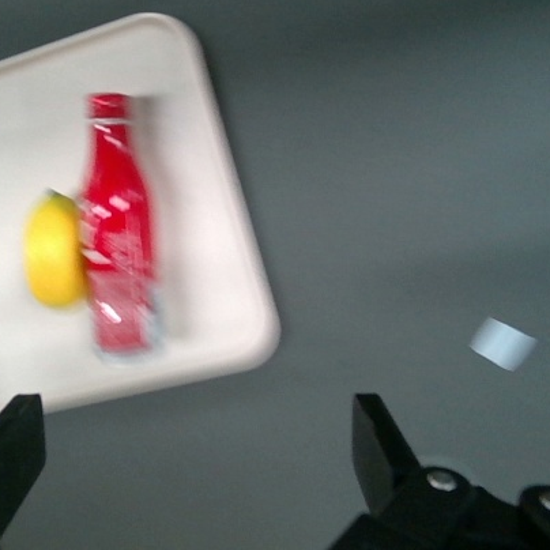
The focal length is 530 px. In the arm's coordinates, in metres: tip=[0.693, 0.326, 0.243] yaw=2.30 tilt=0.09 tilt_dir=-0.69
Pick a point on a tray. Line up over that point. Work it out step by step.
Tray: pixel (241, 237)
Where the gripper would land: (244, 248)
Gap right in the picture ≈ -0.002 m
Gap up in the picture ≈ 0.008 m
Picture right, in the arm's axes = (cos(yaw), sin(yaw)) = (cos(2.30), sin(2.30)) = (-0.666, 0.746)
Picture up, in the arm's axes = (-sin(yaw), cos(yaw)) = (-0.746, -0.666)
Move = gap right × picture right + gap up × picture up = -0.002 × (-0.666, 0.746) + 0.008 × (-0.746, -0.666) = (-0.005, -0.007) m
New position = tip + move = (0.693, 0.326) + (-0.005, -0.007) = (0.688, 0.319) m
Distance to move = √((-0.005)² + (-0.007)²) = 0.009 m
Already lined up (within 0.02 m)? 0.009 < 0.02, so yes
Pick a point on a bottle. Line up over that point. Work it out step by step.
Bottle: pixel (116, 245)
Where the gripper would land: (244, 248)
Gap right in the picture ≈ -0.084 m
Gap up in the picture ≈ 0.011 m
Picture right, in the arm's axes = (cos(yaw), sin(yaw)) = (cos(2.30), sin(2.30)) = (-0.666, 0.746)
Picture up, in the arm's axes = (-sin(yaw), cos(yaw)) = (-0.746, -0.666)
Move = gap right × picture right + gap up × picture up = -0.084 × (-0.666, 0.746) + 0.011 × (-0.746, -0.666) = (0.048, -0.070) m
New position = tip + move = (0.693, 0.326) + (0.048, -0.070) = (0.741, 0.256) m
Distance to move = √(0.048² + (-0.070)²) = 0.085 m
Already lined up (within 0.02 m)? 0.085 ≥ 0.02, so no
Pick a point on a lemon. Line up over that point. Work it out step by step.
Lemon: pixel (55, 249)
Where the gripper would land: (244, 248)
Gap right in the picture ≈ -0.127 m
Gap up in the picture ≈ 0.008 m
Picture right, in the arm's axes = (cos(yaw), sin(yaw)) = (cos(2.30), sin(2.30)) = (-0.666, 0.746)
Picture up, in the arm's axes = (-sin(yaw), cos(yaw)) = (-0.746, -0.666)
Move = gap right × picture right + gap up × picture up = -0.127 × (-0.666, 0.746) + 0.008 × (-0.746, -0.666) = (0.079, -0.100) m
New position = tip + move = (0.693, 0.326) + (0.079, -0.100) = (0.772, 0.226) m
Distance to move = √(0.079² + (-0.100)²) = 0.127 m
Already lined up (within 0.02 m)? 0.127 ≥ 0.02, so no
